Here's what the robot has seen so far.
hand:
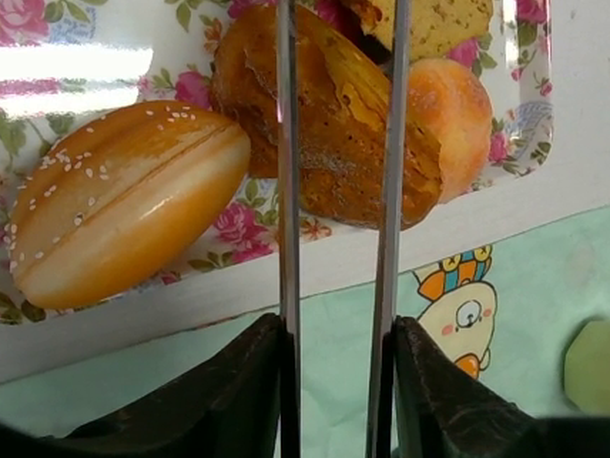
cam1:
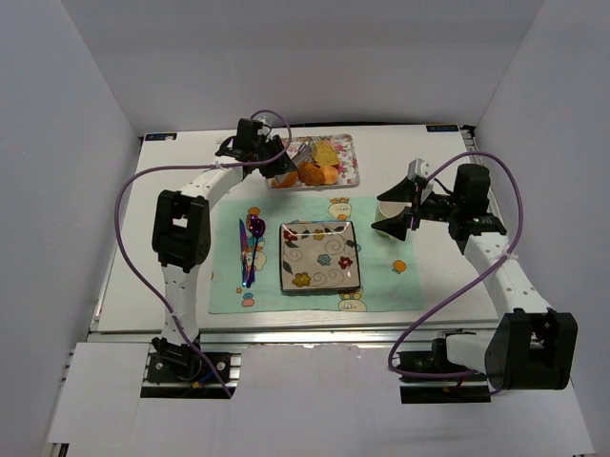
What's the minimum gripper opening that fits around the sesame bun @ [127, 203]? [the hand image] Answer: about 4.6 centimeters
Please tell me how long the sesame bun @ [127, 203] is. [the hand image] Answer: about 7.8 centimeters
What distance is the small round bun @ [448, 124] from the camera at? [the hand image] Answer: about 23.7 centimeters
